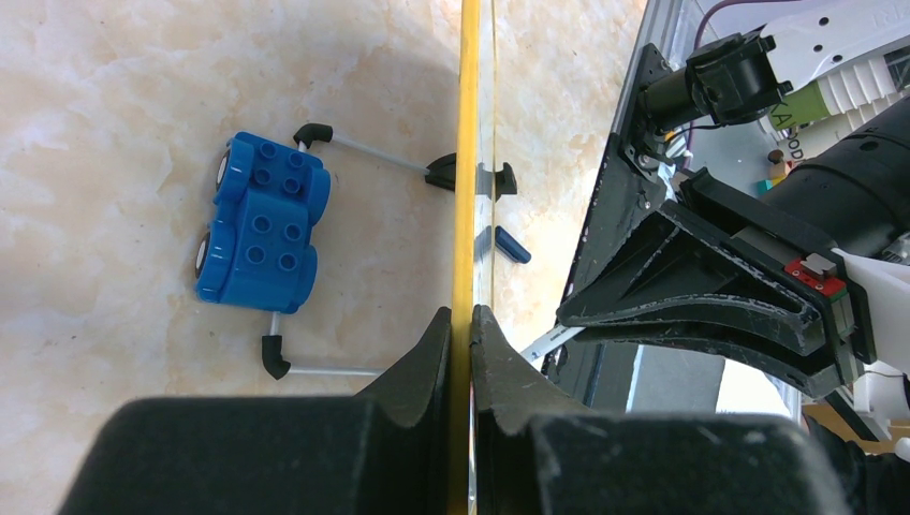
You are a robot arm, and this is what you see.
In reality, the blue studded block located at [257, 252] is 51 millimeters wide.
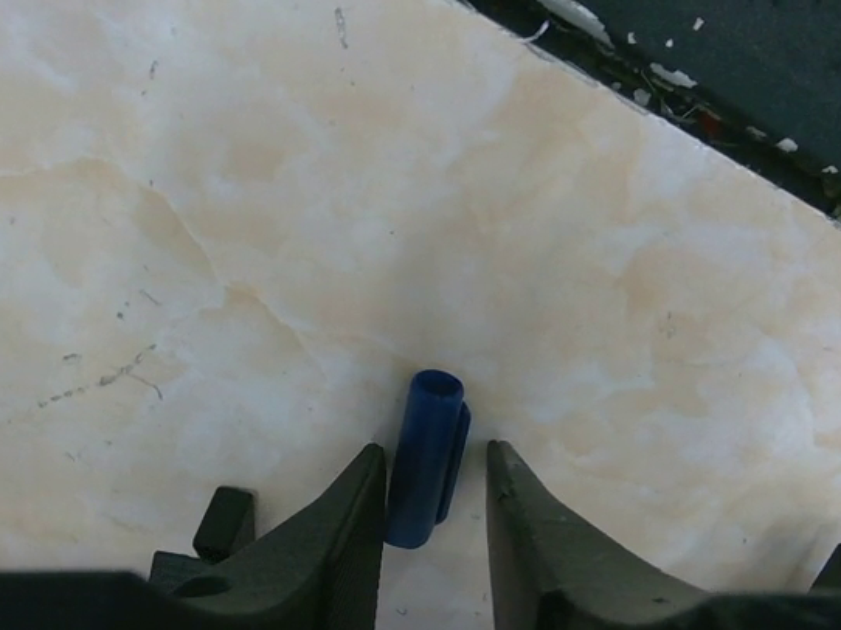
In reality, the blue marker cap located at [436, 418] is 14 millimeters wide.
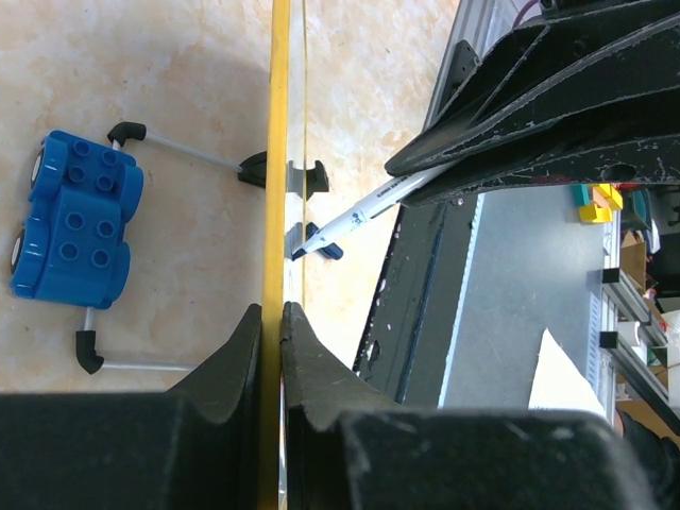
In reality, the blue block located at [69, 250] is 49 millimeters wide.
